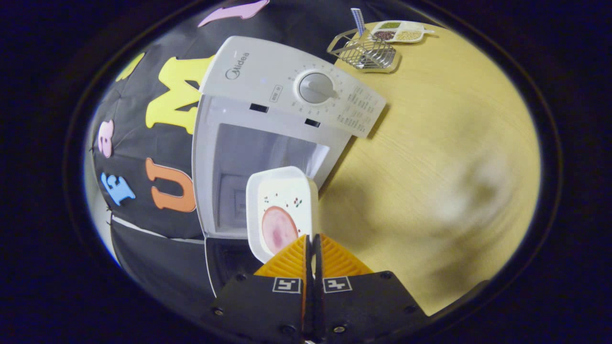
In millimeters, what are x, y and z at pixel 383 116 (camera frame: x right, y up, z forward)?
(123, 109, 212)

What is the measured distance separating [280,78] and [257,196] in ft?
0.645

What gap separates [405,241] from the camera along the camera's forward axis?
0.155m

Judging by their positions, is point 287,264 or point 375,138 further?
point 375,138

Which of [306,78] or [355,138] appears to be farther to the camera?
[355,138]

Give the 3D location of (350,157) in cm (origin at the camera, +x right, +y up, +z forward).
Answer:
(7.8, 3.6, 27.1)

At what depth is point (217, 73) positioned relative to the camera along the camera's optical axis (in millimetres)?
95

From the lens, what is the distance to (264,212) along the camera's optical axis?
22.3cm

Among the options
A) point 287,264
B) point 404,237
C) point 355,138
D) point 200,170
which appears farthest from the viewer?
point 355,138

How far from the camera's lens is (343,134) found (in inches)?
9.11

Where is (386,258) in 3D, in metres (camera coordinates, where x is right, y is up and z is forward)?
(0.116, -0.140, 0.172)

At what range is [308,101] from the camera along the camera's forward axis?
0.151 meters

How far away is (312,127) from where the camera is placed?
207 millimetres

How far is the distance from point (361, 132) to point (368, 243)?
0.643ft

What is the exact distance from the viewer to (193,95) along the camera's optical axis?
0.343 metres

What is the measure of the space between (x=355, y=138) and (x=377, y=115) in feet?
0.244

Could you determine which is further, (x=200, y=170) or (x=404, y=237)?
(x=200, y=170)

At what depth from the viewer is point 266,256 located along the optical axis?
200mm

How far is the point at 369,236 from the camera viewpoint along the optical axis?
21.0cm

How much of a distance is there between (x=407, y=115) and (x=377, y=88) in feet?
0.317

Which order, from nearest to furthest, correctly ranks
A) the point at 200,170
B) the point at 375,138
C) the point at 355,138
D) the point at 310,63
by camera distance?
the point at 310,63, the point at 200,170, the point at 375,138, the point at 355,138

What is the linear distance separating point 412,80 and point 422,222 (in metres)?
0.240

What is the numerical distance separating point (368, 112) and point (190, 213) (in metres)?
0.825
